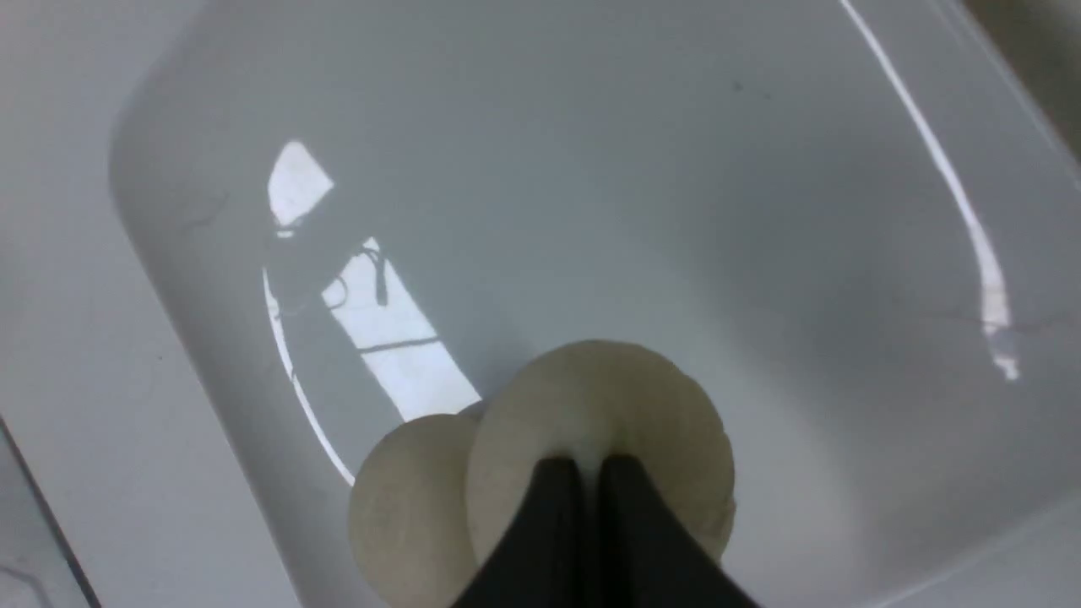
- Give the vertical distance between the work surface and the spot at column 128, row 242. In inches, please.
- 0.0 inches
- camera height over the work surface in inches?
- 7.8 inches
